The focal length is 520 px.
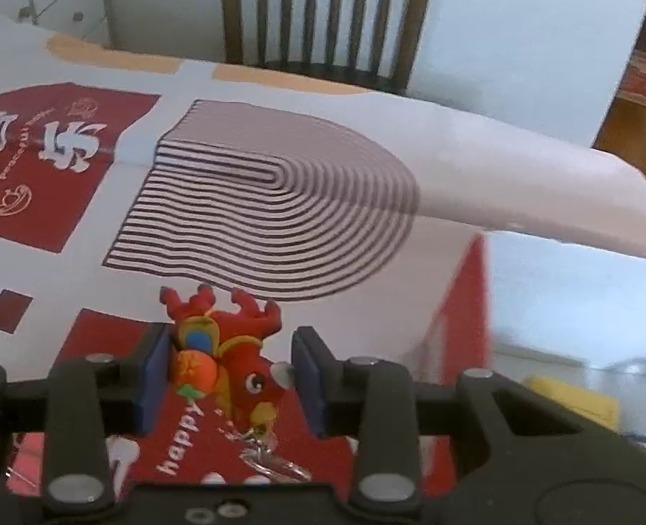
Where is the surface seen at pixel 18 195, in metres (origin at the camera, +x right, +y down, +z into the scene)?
(-0.253, -0.053, 0.386)

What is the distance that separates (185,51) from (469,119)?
0.930 m

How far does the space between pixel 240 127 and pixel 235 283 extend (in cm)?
17.0

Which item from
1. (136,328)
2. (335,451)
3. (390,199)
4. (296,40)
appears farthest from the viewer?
(296,40)

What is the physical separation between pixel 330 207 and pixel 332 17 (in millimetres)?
839

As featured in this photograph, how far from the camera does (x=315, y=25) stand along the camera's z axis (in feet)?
3.621

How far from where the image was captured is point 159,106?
1.574ft

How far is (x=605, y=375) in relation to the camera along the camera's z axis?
13.45 inches

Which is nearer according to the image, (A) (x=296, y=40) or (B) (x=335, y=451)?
(B) (x=335, y=451)

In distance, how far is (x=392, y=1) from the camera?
3.398 feet

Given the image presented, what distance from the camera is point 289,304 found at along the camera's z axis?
356mm

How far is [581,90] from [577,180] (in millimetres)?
846

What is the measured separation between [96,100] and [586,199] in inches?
19.30

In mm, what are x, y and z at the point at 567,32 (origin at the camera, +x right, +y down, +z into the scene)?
(582, -500, 1036)

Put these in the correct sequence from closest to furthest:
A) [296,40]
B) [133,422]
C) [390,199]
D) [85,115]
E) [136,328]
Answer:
[133,422] → [136,328] → [390,199] → [85,115] → [296,40]

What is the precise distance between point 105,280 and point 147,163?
119 millimetres

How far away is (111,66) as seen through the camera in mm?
519

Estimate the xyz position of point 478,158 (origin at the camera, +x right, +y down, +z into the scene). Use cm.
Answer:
(14.8, -9.4, 47.4)

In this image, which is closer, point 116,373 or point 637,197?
point 116,373

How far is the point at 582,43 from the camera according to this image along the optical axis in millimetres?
1050

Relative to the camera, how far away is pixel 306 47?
44.59 inches

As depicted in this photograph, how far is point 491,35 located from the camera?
1079mm

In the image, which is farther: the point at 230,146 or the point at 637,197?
the point at 637,197
